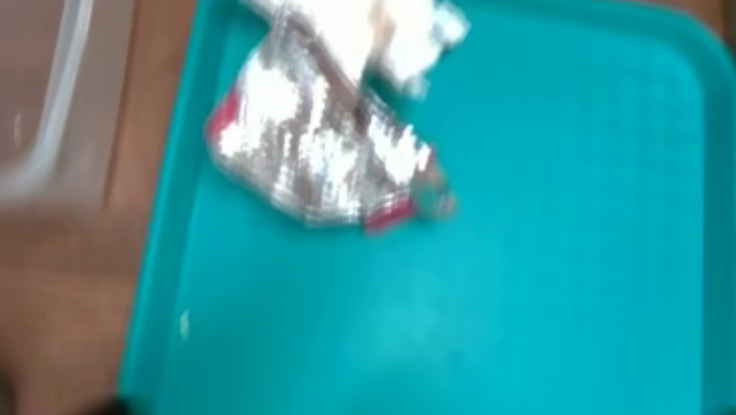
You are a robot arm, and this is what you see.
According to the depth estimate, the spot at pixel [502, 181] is 34.4cm from the camera.
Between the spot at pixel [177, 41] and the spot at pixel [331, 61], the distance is 9.3cm.
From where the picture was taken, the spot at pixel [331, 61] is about 31.2cm away.
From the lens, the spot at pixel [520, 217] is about 34.1cm away.
